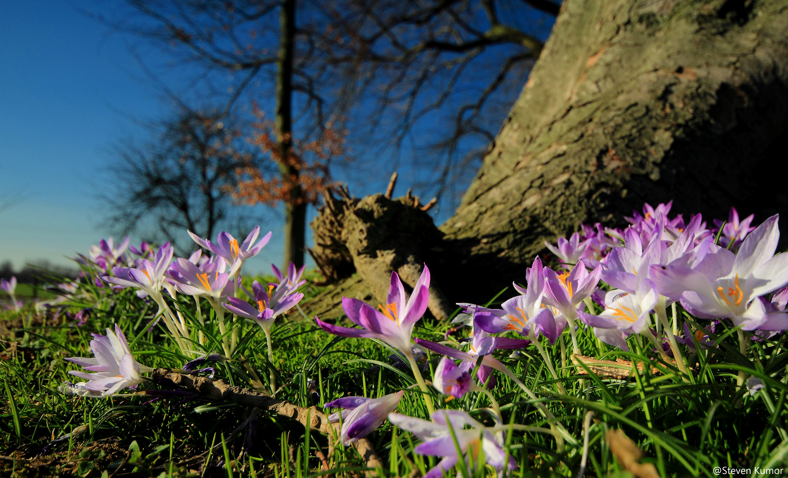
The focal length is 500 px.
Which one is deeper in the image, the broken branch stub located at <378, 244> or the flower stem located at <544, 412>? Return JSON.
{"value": "broken branch stub"}
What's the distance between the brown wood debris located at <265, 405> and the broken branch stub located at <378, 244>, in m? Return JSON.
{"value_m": 0.461}
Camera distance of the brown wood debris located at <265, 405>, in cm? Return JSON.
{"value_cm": 39.2}
